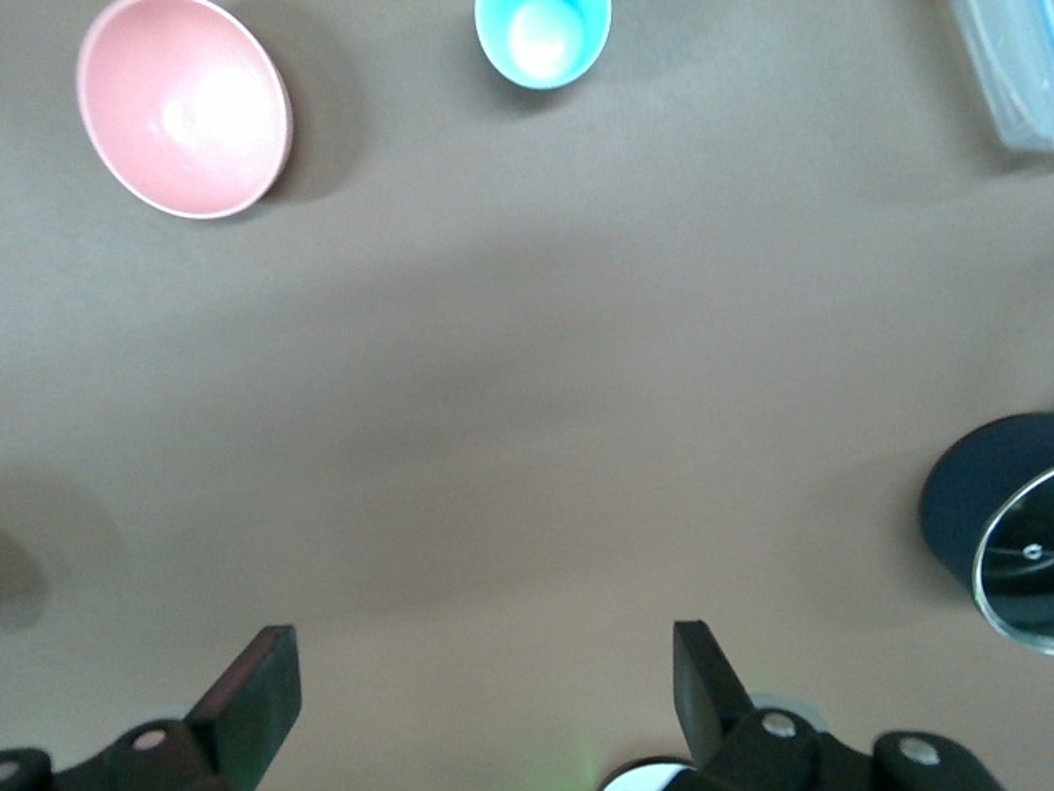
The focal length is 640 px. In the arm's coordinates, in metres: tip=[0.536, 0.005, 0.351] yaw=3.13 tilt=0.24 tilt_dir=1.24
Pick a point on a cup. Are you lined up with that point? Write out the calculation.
Cup: pixel (985, 503)
Where the gripper would land: (547, 320)
Offset right in the picture ≈ 0.320 m
Offset up in the picture ≈ -0.117 m
Picture right, in the arm's axes = (cos(yaw), sin(yaw)) = (cos(3.13), sin(3.13)) = (-1.000, 0.012)
Picture up, in the arm's axes = (-sin(yaw), cos(yaw)) = (-0.012, -1.000)
Move = offset right × picture right + offset up × picture up = 0.320 × (-1.000, 0.012) + (-0.117) × (-0.012, -1.000) = (-0.319, 0.121) m
New position = tip + move = (0.536, 0.005) + (-0.319, 0.121) = (0.217, 0.126) m
Length of the move = √((-0.319)² + 0.121²) = 0.341 m
Lined up (within 0.02 m)? 0.341 ≥ 0.02, so no
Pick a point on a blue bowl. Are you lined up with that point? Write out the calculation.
Blue bowl: pixel (544, 42)
Where the gripper would land: (547, 320)
Offset right in the picture ≈ -0.002 m
Offset up in the picture ≈ 0.193 m
Picture right, in the arm's axes = (cos(yaw), sin(yaw)) = (cos(3.13), sin(3.13)) = (-1.000, 0.012)
Picture up, in the arm's axes = (-sin(yaw), cos(yaw)) = (-0.012, -1.000)
Move = offset right × picture right + offset up × picture up = -0.002 × (-1.000, 0.012) + 0.193 × (-0.012, -1.000) = (0.000, -0.193) m
New position = tip + move = (0.536, 0.005) + (0.000, -0.193) = (0.536, -0.188) m
Length of the move = √(0.000² + (-0.193)²) = 0.193 m
Lined up (within 0.02 m)? 0.193 ≥ 0.02, so no
